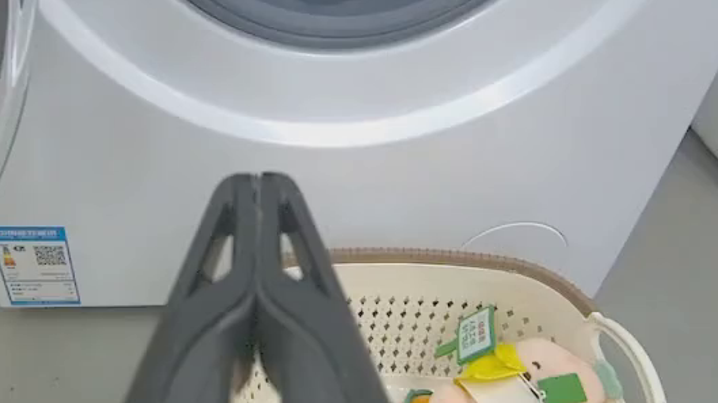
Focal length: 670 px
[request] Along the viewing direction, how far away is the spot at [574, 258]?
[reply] around 67.8 centimeters
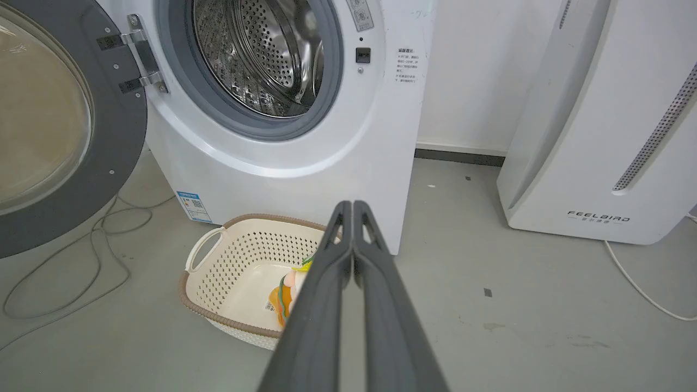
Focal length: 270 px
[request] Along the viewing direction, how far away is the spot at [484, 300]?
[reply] around 60.5 centimeters
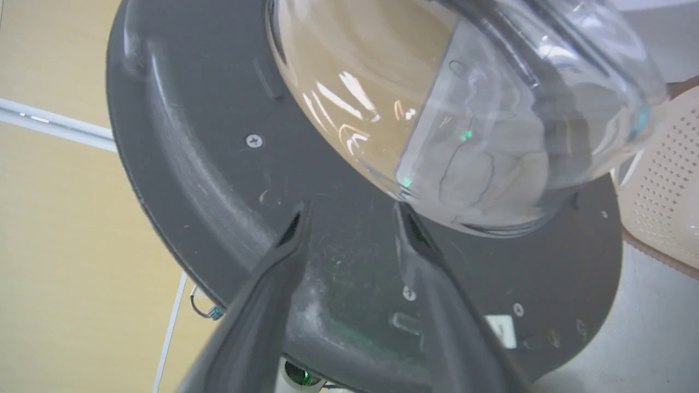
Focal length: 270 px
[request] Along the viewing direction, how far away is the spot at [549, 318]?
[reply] around 17.1 centimeters
